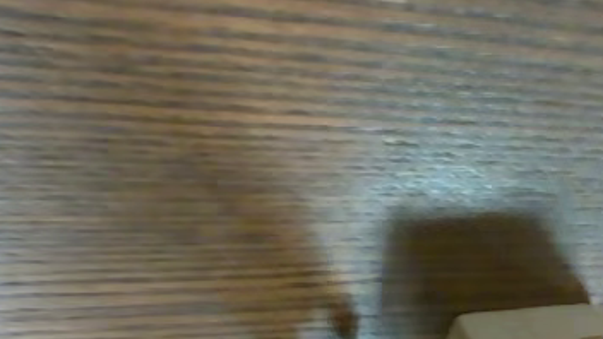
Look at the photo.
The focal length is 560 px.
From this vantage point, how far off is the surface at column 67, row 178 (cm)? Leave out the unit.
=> 7.3
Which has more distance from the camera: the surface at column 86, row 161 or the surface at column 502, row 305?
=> surface at column 502, row 305
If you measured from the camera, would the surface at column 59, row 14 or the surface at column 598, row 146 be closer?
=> surface at column 59, row 14
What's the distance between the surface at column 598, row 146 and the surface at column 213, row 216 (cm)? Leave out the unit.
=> 6.0
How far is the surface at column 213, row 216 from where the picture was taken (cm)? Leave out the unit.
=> 7.9
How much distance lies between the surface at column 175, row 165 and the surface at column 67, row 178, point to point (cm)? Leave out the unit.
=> 1.4
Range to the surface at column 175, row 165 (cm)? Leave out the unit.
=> 7.4
